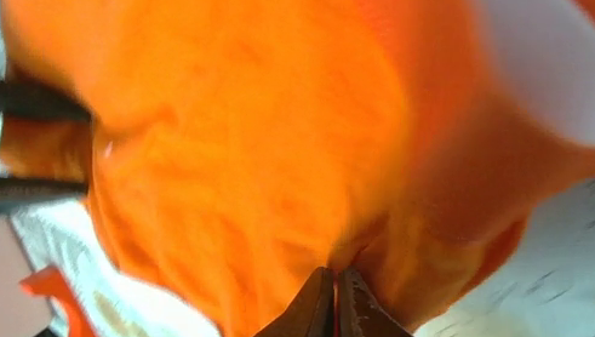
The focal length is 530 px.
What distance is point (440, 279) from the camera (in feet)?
0.380

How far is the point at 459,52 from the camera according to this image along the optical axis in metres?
0.097

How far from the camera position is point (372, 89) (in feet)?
0.394

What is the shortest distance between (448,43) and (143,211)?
0.140m

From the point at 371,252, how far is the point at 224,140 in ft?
0.197

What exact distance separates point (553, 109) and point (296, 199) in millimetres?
78

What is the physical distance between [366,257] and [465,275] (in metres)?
0.026

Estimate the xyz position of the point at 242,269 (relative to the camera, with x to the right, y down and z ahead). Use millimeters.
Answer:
(-18, 35, 179)

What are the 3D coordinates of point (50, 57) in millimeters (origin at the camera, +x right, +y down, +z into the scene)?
(-94, -42, 212)

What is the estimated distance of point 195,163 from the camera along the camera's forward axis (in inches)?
6.95

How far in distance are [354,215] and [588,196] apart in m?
0.056

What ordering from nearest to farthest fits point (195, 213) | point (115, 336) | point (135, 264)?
1. point (195, 213)
2. point (135, 264)
3. point (115, 336)

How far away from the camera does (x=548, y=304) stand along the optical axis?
11.6cm

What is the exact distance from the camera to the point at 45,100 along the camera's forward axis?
21.3cm

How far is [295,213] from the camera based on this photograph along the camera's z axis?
154mm

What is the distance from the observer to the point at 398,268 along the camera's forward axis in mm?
121

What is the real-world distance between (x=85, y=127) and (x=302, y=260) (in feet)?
0.388

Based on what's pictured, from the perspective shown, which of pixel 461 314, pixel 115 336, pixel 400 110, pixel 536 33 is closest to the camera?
pixel 536 33

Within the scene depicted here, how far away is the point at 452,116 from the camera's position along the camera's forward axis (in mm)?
101

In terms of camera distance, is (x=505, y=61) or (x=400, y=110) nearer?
(x=505, y=61)

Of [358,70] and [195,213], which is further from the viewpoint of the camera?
[195,213]

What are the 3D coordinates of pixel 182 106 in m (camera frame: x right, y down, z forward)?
(-0.036, -0.019, 0.169)

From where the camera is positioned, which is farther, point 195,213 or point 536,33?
point 195,213
